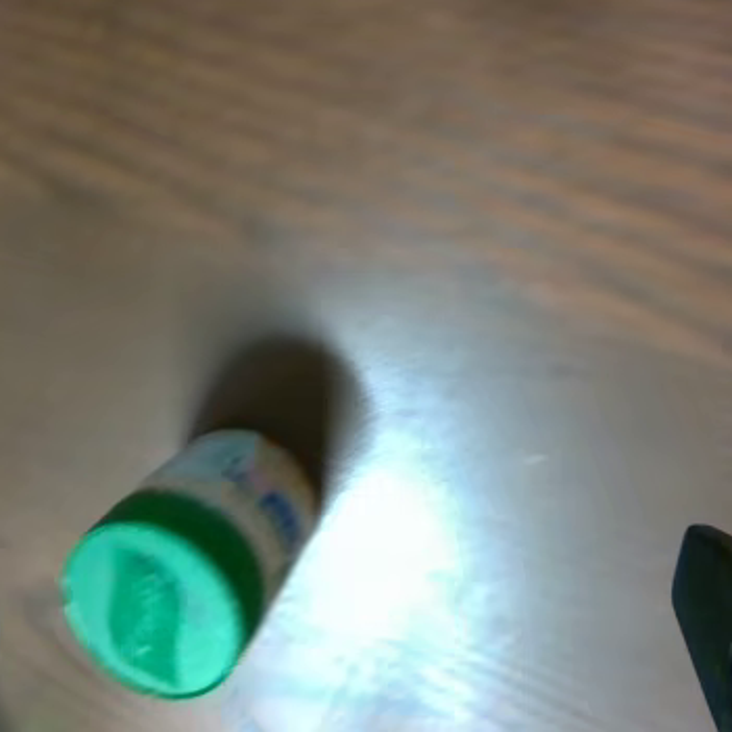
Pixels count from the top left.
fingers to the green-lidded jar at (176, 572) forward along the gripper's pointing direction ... 9 centimetres
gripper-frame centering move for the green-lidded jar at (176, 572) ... 4 centimetres left / 8 centimetres down
